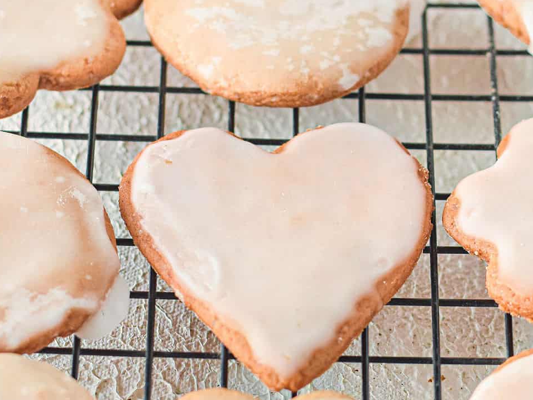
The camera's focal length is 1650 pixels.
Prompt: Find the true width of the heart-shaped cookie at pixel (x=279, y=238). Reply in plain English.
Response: The heart-shaped cookie at pixel (x=279, y=238) measures 6.7cm across.

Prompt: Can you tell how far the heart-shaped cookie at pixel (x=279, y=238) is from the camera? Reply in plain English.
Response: From the lens, the heart-shaped cookie at pixel (x=279, y=238) is about 37.3cm away.

